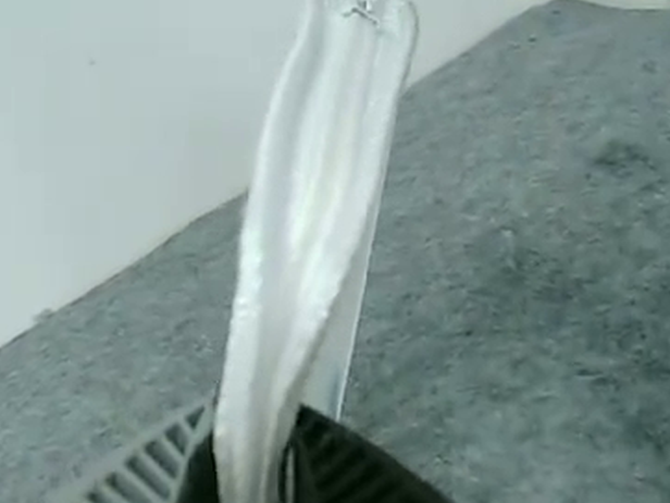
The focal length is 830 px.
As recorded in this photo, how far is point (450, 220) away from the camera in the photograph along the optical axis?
384mm

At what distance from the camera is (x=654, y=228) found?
344 millimetres

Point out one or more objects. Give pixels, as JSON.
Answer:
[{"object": "pouch", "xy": [302, 219]}]

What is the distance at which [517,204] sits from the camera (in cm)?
38.1

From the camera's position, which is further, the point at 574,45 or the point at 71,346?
the point at 574,45

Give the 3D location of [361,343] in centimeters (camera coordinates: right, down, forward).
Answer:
(1.1, 3.7, 33.7)

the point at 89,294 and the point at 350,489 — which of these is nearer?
the point at 350,489

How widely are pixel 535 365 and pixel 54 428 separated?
19.7 centimetres

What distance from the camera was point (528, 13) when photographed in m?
0.538

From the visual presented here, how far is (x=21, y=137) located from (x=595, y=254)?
0.302 meters

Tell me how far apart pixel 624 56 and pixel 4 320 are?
1.211 ft

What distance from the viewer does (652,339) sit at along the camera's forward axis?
11.77 inches

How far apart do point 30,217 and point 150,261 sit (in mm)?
82

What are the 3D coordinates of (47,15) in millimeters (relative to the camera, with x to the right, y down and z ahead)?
(-151, -124, 438)

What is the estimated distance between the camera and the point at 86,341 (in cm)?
38.7

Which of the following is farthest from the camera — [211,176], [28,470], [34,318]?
[211,176]

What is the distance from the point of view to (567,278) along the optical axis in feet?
1.098

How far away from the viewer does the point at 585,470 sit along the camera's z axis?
0.866 feet
